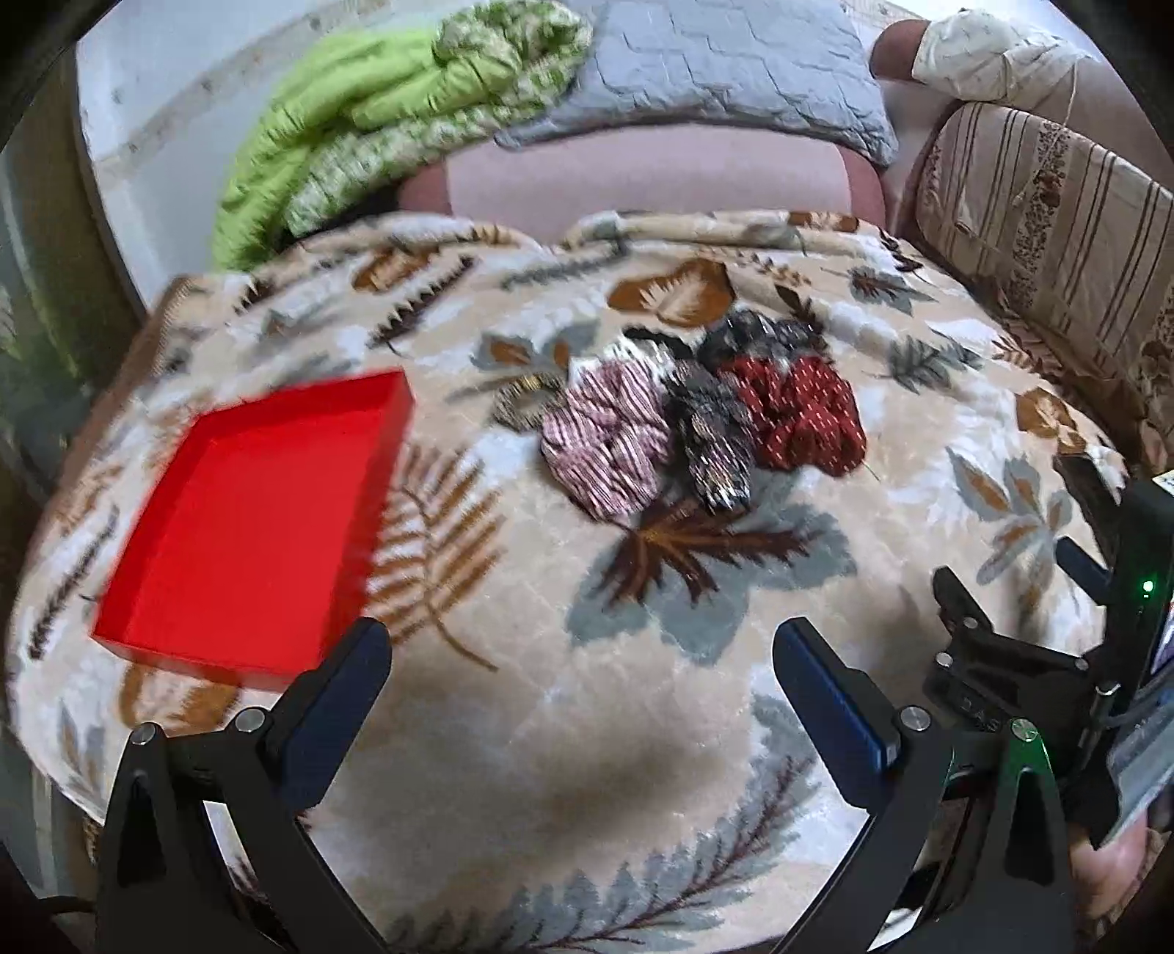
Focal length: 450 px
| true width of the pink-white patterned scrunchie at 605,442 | 7.2 centimeters |
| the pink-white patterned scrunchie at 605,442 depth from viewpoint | 24.8 centimeters |
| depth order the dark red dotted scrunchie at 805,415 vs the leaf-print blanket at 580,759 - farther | the dark red dotted scrunchie |
